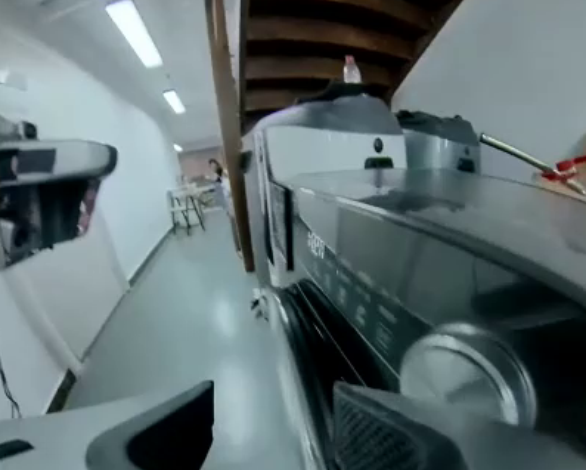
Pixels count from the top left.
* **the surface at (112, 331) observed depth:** 124.6 cm.
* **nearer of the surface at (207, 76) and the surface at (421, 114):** The surface at (421, 114).
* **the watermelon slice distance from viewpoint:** Not in frame.
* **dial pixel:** (468, 373)
